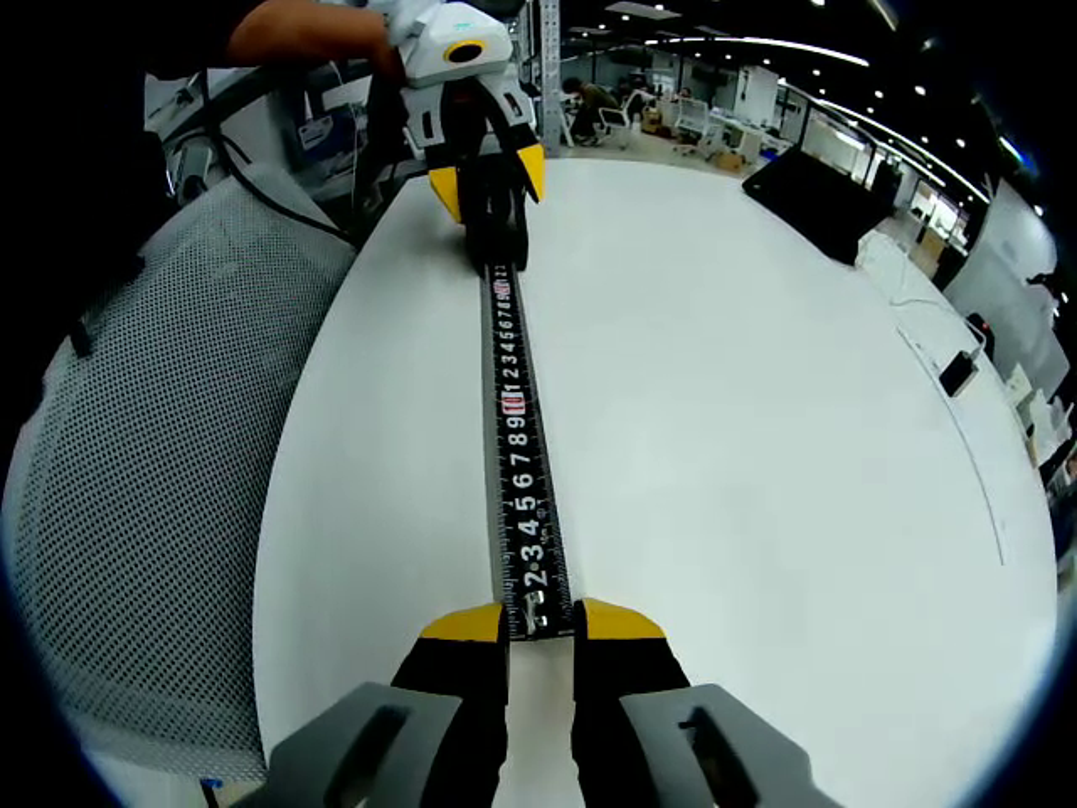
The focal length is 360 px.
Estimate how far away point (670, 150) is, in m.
2.82
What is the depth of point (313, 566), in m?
0.13
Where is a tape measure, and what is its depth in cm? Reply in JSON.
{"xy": [535, 596], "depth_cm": 11.4}
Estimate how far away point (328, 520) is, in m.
0.14
